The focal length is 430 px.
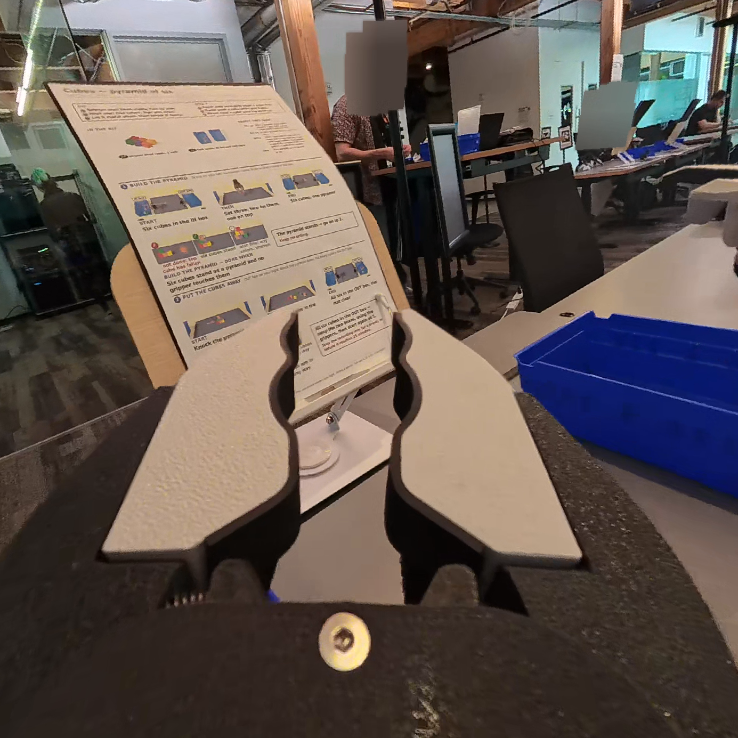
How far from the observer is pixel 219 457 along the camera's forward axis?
0.08 metres

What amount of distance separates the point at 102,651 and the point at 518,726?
4.5cm

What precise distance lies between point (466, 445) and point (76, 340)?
17.209 feet

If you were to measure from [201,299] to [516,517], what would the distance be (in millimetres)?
420

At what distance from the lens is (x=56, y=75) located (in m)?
3.23

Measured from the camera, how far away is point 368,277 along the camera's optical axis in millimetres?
558

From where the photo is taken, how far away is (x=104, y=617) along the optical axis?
55 millimetres

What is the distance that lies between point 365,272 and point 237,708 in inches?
21.16

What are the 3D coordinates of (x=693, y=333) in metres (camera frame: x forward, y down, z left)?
(0.604, -0.052, -0.438)

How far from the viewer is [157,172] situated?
43.1 centimetres

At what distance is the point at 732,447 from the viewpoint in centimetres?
44.1

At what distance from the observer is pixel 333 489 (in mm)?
550

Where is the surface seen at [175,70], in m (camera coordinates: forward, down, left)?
(3.375, -2.530, 1.647)

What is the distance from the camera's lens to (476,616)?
0.06 metres

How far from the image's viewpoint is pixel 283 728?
45 mm

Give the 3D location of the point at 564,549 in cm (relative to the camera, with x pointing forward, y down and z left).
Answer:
(6.7, 2.6, -2.8)

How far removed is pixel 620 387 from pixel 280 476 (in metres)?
0.52
